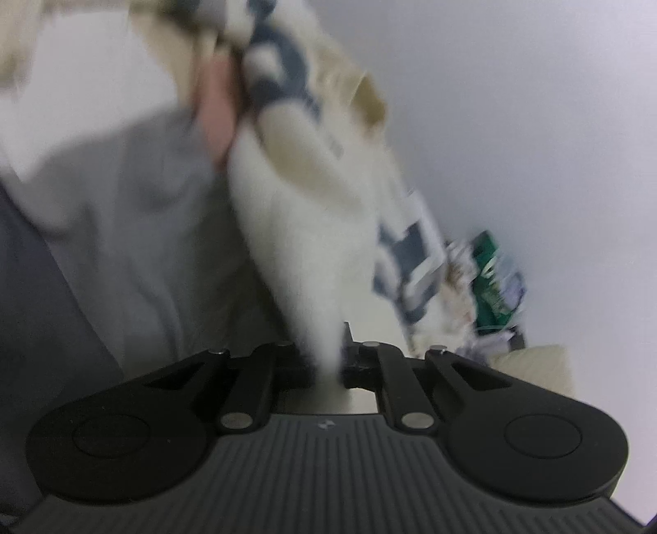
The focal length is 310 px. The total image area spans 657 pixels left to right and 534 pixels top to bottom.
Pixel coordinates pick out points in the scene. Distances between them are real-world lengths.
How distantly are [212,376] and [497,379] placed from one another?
0.083 m

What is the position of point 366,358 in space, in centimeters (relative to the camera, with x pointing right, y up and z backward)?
(1.5, -3.5, -10.7)

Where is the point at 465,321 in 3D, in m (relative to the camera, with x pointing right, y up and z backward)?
(0.551, -0.238, -1.103)

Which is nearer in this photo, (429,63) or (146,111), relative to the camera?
(146,111)

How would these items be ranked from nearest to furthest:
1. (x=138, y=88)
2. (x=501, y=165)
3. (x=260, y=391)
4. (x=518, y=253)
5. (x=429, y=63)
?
(x=260, y=391) < (x=138, y=88) < (x=429, y=63) < (x=501, y=165) < (x=518, y=253)

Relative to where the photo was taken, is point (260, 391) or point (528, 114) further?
point (528, 114)

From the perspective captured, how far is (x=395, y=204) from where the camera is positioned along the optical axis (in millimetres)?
606

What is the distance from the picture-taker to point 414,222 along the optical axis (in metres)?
0.639

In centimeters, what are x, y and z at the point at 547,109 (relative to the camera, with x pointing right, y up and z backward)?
(88.8, 59.8, -88.5)

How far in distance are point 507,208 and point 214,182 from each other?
1382mm

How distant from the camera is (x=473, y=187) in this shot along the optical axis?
1206 millimetres

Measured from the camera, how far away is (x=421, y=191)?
4.216ft

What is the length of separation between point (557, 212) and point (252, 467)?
1587 mm

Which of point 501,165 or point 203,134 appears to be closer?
point 203,134

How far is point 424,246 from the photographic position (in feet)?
2.174

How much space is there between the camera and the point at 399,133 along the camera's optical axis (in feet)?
3.739

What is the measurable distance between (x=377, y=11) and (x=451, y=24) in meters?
0.272

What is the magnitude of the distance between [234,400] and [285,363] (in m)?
0.032

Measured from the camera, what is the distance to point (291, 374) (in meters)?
0.098

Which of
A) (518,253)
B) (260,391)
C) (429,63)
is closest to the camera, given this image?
(260,391)

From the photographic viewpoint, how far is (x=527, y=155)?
104.0 centimetres

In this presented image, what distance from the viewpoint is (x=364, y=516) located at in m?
0.036

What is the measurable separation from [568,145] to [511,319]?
3.146 feet
